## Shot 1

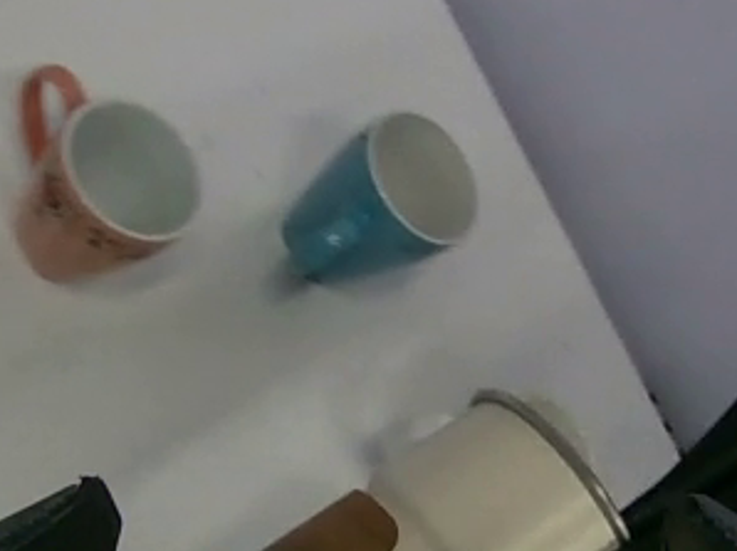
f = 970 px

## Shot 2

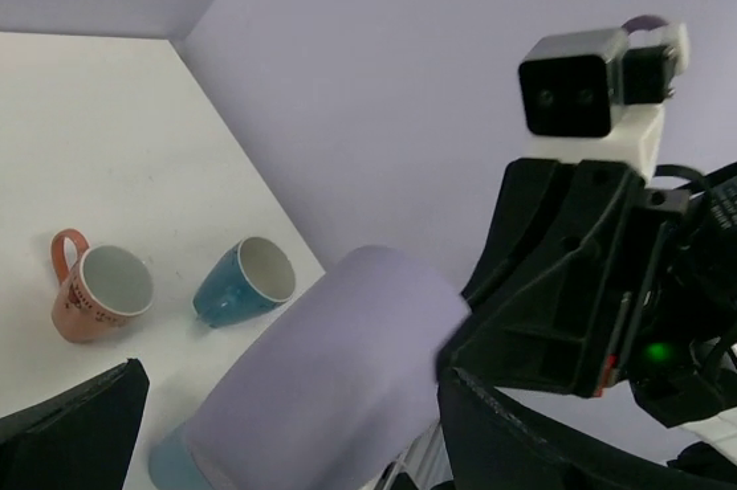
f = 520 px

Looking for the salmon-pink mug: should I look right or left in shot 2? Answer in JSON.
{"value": "left"}

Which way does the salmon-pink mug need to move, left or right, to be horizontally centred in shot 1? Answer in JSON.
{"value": "right"}

